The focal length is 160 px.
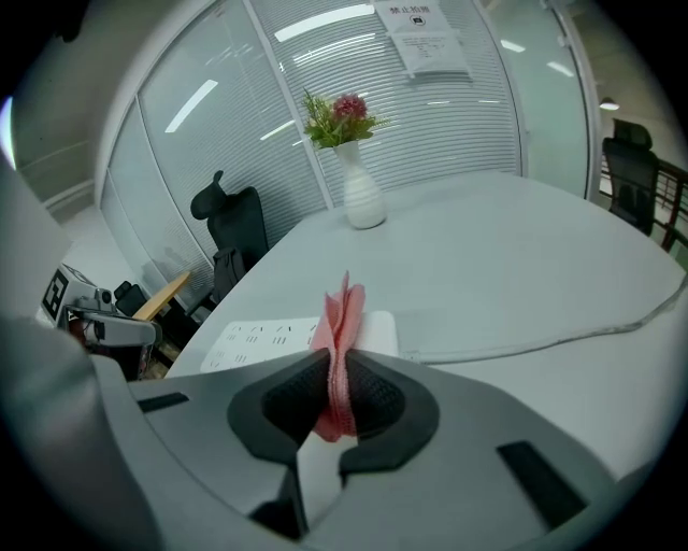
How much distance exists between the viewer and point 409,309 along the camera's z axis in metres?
0.16

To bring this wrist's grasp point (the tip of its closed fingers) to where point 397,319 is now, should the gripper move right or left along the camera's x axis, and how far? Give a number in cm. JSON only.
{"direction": "right", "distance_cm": 6.6}

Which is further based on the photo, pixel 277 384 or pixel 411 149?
pixel 411 149

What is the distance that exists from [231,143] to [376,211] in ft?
3.08

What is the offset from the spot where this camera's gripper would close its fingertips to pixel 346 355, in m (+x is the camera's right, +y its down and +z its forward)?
(0.011, 0.003, -0.007)

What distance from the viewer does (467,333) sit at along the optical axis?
116 millimetres

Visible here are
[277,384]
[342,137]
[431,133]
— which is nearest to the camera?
[277,384]

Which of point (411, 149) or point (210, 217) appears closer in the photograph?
point (411, 149)

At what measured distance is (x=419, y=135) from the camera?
561mm

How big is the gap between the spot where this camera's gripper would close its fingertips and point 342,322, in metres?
0.02

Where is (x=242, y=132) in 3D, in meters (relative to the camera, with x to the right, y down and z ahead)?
(-0.521, -0.731, 0.628)

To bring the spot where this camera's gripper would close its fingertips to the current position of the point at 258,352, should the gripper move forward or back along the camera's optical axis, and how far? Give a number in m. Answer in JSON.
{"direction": "forward", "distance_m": 0.038}

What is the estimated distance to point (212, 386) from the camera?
44 mm

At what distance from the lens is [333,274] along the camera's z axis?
27.1 cm

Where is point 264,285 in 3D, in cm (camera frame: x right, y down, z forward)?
(-16.2, 3.4, 32.9)

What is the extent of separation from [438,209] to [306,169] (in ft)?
2.15

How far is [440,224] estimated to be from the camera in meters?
0.29

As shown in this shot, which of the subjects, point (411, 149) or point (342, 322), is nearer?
point (342, 322)

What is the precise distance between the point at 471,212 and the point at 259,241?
0.83 metres

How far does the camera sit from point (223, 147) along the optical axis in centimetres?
67.2

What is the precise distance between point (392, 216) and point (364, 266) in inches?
8.75

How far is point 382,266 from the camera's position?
24.3cm

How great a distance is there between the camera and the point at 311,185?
2.525 feet

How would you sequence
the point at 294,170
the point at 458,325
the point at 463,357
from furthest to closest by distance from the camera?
the point at 294,170, the point at 458,325, the point at 463,357

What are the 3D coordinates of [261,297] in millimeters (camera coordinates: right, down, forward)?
(-150, 53, 291)

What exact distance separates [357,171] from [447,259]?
0.27 meters

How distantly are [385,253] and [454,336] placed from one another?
17.6 cm
